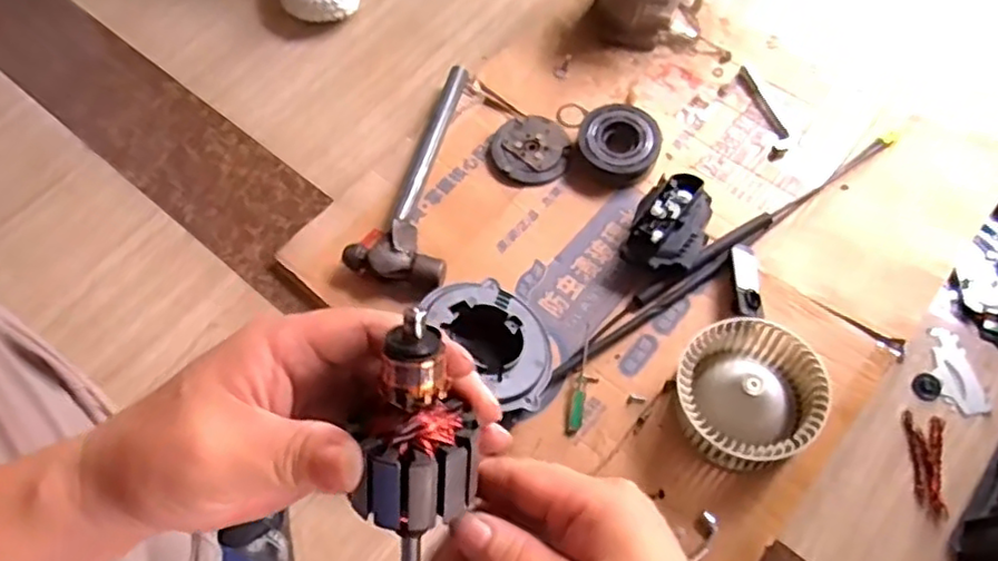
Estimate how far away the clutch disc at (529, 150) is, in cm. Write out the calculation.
Edge pixels: (487, 150), (568, 150)
Actual size across the view ≈ 10.7 cm
Apparent size = 568 − 487 = 81 px
Focal length ≈ 690 px
Depth = focal length × actual size ÷ apparent size = 690 × 10.7 ÷ 81 = 91.1 cm
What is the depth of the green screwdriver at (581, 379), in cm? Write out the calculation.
Edge pixels: (586, 324), (569, 437)
Actual size across the view ≈ 12.6 cm
Apparent size = √((586 − 569)² + (437 − 324)²) = 114 px
Depth = focal length × actual size ÷ apparent size = 690 × 12.6 ÷ 114 = 76.3 cm
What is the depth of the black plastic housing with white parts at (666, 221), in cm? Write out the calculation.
Edge pixels: (674, 174), (674, 268)
Actual size across the view ≈ 11.3 cm
Apparent size = 268 − 174 = 94 px
Depth = focal length × actual size ÷ apparent size = 690 × 11.3 ÷ 94 = 82.9 cm
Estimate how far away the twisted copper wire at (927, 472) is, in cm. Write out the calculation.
Edge pixels: (933, 416), (937, 522)
Actual size across the view ≈ 11.2 cm
Apparent size = √((937 − 933)² + (522 − 416)²) = 106 px
Depth = focal length × actual size ÷ apparent size = 690 × 11.2 ÷ 106 = 72.9 cm
